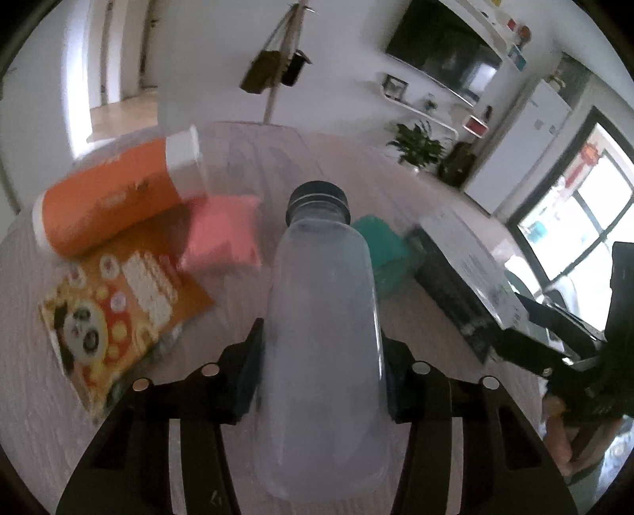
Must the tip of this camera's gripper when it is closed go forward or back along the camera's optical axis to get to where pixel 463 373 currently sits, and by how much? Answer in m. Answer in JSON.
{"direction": "forward", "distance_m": 0.026}

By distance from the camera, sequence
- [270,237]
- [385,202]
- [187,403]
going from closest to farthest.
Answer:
[187,403]
[270,237]
[385,202]

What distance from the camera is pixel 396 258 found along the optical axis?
0.155m

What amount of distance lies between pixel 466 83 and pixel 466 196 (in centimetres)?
128.8

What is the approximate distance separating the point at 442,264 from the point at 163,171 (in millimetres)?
184

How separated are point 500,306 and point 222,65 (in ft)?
5.165

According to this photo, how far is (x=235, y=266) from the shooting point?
0.493 feet

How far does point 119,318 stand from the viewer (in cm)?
10.1

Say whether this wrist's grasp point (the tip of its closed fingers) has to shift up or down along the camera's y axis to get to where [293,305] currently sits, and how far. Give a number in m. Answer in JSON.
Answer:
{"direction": "up", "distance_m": 0.019}

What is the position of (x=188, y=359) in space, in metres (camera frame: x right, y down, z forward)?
(-0.069, 0.052, 0.110)

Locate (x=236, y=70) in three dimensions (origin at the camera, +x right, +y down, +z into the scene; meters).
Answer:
(-0.468, -1.105, 1.028)

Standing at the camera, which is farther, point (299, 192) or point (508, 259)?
point (508, 259)

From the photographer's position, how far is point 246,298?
0.470 ft

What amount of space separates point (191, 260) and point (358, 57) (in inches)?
65.85

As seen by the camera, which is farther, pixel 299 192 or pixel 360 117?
pixel 360 117

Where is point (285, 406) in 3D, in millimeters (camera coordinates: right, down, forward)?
(-10, 46, 68)

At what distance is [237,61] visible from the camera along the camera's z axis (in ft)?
3.205

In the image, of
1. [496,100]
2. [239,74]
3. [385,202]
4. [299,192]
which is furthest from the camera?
[496,100]

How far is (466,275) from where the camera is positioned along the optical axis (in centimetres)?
15.7

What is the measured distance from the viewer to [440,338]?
0.169 metres

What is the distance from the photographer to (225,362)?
0.255 feet

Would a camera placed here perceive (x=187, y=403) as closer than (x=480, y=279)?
Yes

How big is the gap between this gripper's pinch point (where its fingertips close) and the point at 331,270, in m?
0.045

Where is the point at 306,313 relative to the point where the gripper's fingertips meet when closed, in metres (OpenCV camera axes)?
(-0.004, -0.016, -0.044)

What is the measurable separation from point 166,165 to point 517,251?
121.98 inches

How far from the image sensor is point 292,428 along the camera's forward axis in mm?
62

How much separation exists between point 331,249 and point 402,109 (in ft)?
6.478
